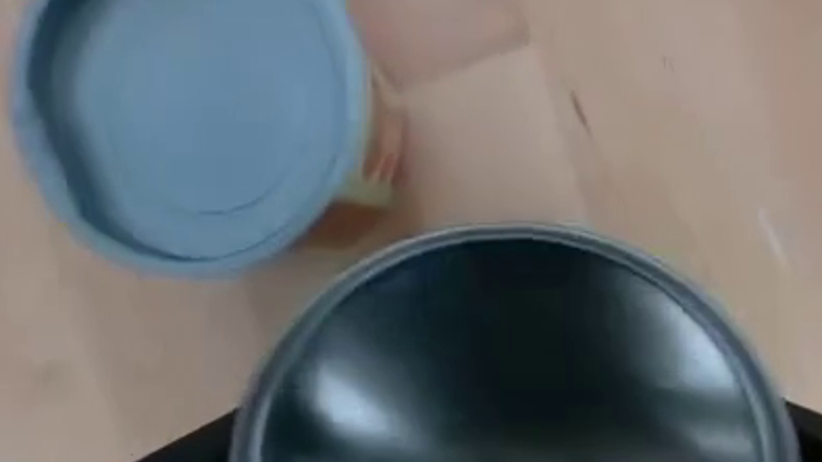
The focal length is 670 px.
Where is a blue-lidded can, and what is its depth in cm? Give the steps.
Position in the image: (194, 92)
Edge pixels: (13, 99), (367, 99)
Size in the image = 367 − 13 = 354 px
Actual size ≈ 6.5 cm
Depth = focal length × actual size ÷ size in the image = 670 × 6.5 ÷ 354 = 12.3 cm
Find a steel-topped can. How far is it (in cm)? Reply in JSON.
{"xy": [517, 442], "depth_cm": 8.2}
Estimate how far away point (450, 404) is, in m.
0.083
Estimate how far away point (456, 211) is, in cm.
17.4
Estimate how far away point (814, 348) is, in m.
0.171
